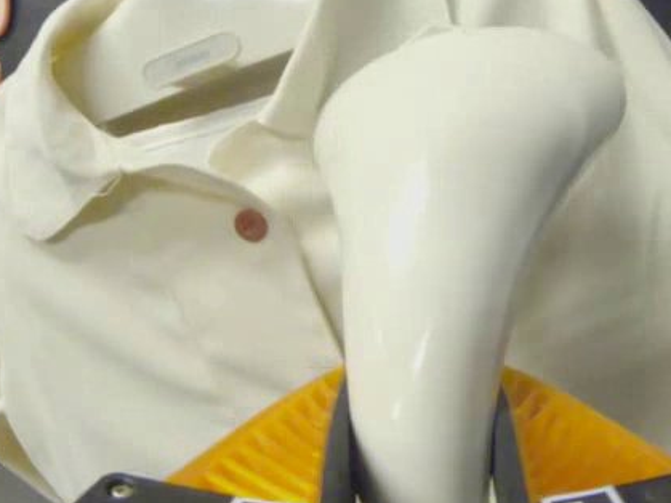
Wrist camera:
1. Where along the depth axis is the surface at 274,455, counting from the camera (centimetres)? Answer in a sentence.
The surface at 274,455 lies at roughly 10.6 cm from the camera.
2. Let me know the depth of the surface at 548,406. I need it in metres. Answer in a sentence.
From the viewpoint of this photo, the surface at 548,406 is 0.115 m away.
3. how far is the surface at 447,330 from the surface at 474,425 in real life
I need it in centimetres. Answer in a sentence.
The actual distance between the surface at 474,425 and the surface at 447,330 is close to 2.7 cm.
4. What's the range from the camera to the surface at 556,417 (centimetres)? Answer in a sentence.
The z-distance from the camera to the surface at 556,417 is 11.0 cm.
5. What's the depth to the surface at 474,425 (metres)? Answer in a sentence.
In camera coordinates, the surface at 474,425 has a depth of 0.110 m.
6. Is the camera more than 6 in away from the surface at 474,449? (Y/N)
N
